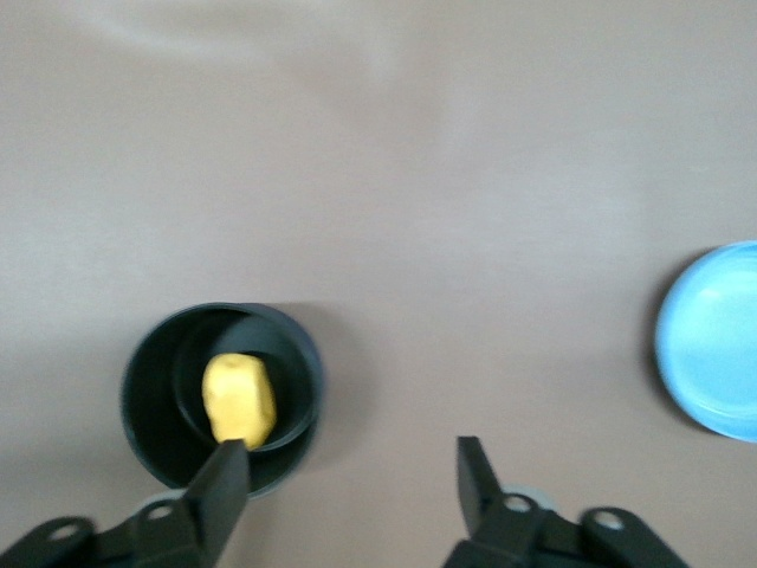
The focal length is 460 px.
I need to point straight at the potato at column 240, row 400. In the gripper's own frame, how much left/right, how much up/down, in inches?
You'd move 4.5 inches to the left and 2.9 inches down.
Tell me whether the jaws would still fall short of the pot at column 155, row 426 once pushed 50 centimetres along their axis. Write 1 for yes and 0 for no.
0
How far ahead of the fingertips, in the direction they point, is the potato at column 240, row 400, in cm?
About 24.4 centimetres.
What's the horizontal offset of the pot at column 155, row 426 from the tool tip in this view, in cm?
19.4 centimetres to the left, approximately.
